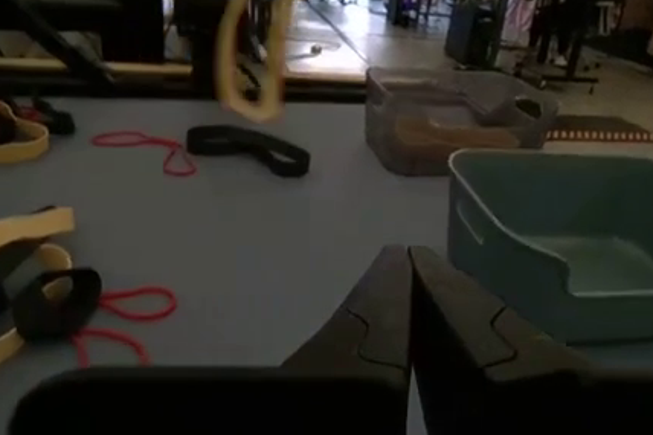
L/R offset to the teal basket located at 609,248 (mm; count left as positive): -198
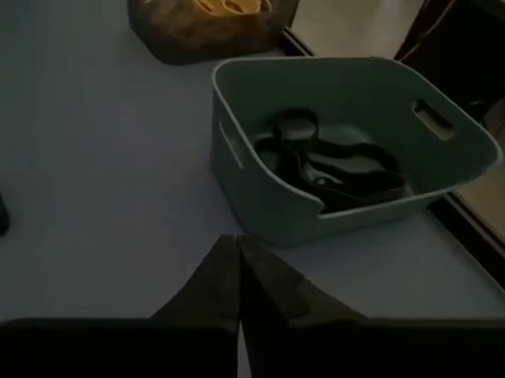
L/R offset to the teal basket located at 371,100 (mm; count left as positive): -155
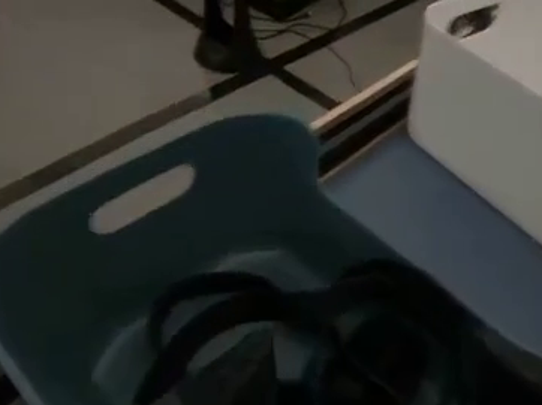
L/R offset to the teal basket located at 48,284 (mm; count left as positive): 114
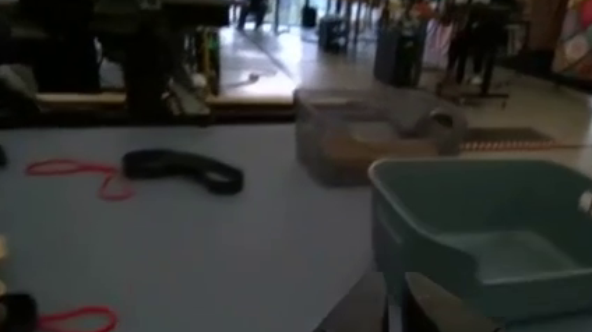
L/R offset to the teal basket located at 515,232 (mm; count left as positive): -147
